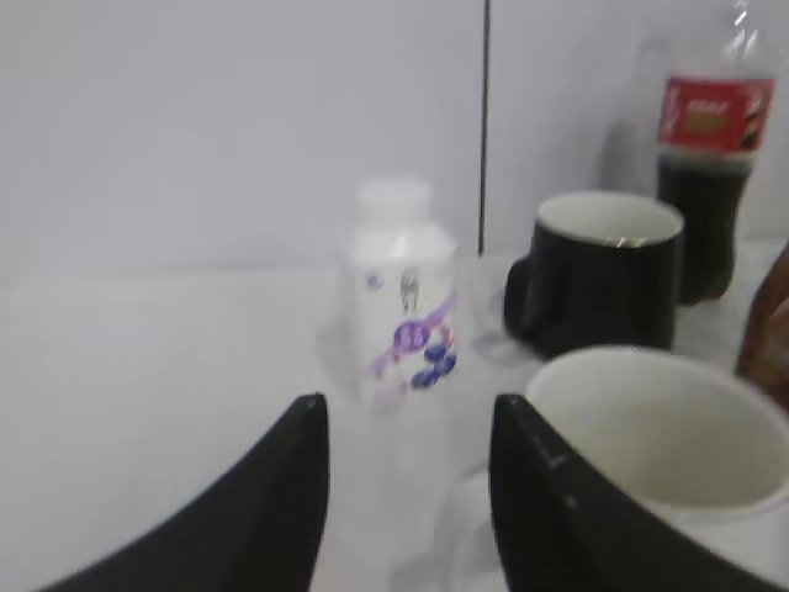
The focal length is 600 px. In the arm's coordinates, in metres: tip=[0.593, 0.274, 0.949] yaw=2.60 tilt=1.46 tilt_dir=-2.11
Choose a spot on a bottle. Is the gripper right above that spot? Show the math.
Bottle: at (401, 253)
Going straight down, the gripper lands: below the image
Error right in the image ≈ 0.000 m
Error up in the image ≈ 0.172 m
Image right, in the arm's axes = (cos(yaw), sin(yaw)) = (cos(2.60), sin(2.60)) = (-0.857, 0.516)
Image up, in the arm's axes = (-sin(yaw), cos(yaw)) = (-0.516, -0.857)
Move = error right × image right + error up × image up = 0.000 × (-0.857, 0.516) + 0.172 × (-0.516, -0.857) = (-0.089, -0.147) m
Goal = tip + move = (0.593, 0.274) + (-0.089, -0.147) = (0.504, 0.127) m
Distance to move = √((-0.089)² + (-0.147)²) = 0.172 m
Lined up (within 0.02 m)? 0.172 ≥ 0.02, so no
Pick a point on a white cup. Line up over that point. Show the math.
White cup: at (686, 438)
Going straight down, the gripper lands: below the image
Error right in the image ≈ 0.096 m
Error up in the image ≈ 0.067 m
Image right, in the arm's axes = (cos(yaw), sin(yaw)) = (cos(2.60), sin(2.60)) = (-0.857, 0.516)
Image up, in the arm's axes = (-sin(yaw), cos(yaw)) = (-0.516, -0.857)
Move = error right × image right + error up × image up = 0.096 × (-0.857, 0.516) + 0.067 × (-0.516, -0.857) = (-0.117, -0.008) m
Goal = tip + move = (0.593, 0.274) + (-0.117, -0.008) = (0.476, 0.266) m
Distance to move = √((-0.117)² + (-0.008)²) = 0.117 m
Already lined up (within 0.02 m)? 0.117 ≥ 0.02, so no
